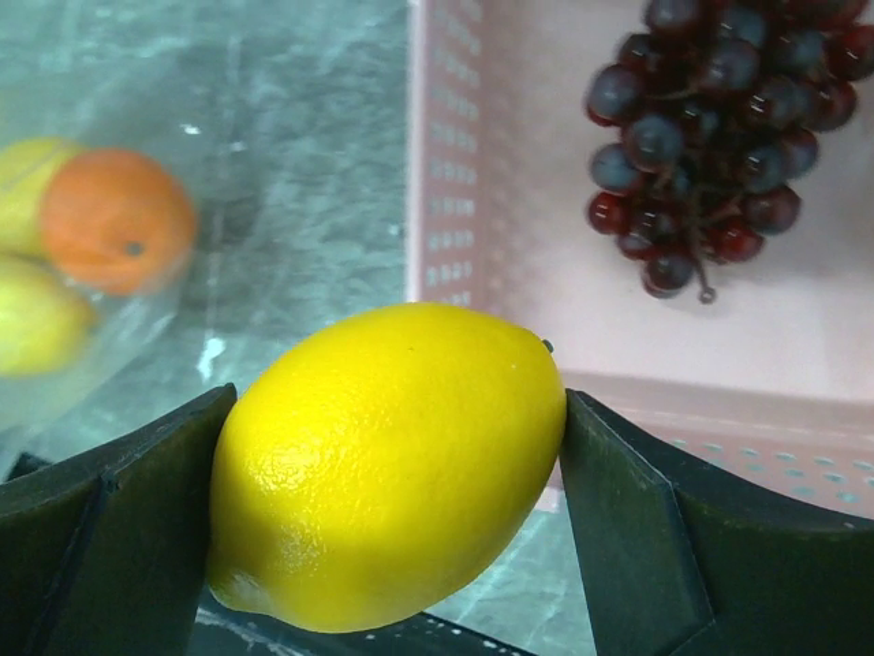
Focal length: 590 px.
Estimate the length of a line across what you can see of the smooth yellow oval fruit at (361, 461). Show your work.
True size ~ 6.4 cm
Endpoints: (226, 424), (530, 508)
Apparent size = sqrt((530 - 226)**2 + (508 - 424)**2) = 315 px
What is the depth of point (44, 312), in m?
0.315
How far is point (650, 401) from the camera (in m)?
0.295
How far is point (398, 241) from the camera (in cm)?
32.8
